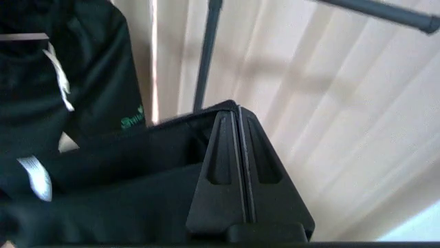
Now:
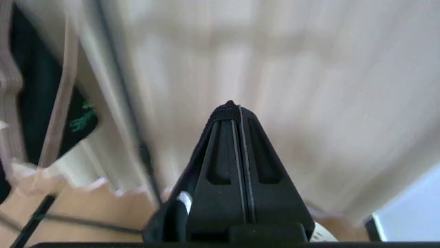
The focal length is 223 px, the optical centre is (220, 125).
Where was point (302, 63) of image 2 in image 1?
[323, 101]
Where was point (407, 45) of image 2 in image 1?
[409, 104]
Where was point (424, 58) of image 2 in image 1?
[421, 117]
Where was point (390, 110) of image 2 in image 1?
[388, 155]
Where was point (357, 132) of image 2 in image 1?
[357, 169]
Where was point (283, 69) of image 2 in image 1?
[307, 103]
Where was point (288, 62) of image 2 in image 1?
[312, 98]
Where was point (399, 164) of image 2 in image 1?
[387, 205]
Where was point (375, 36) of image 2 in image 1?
[385, 92]
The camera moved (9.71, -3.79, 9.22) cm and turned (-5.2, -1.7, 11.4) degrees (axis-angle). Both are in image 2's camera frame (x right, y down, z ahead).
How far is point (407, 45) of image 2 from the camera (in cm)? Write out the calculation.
Match in image 1: (409, 104)
Lens distortion: small
Corrected for the turn = (409, 104) rotated by (5.2, 1.7, -11.4) degrees = (414, 43)
Shift in x = 414 - 407 = 7 px, too small to triangulate
Estimated depth ≈ 47.9 cm
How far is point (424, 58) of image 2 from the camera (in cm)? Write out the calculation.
Match in image 1: (421, 117)
Lens distortion: small
Corrected for the turn = (421, 117) rotated by (5.2, 1.7, -11.4) degrees = (429, 54)
Shift in x = 429 - 424 = 5 px, too small to triangulate
Estimated depth ≈ 49.6 cm
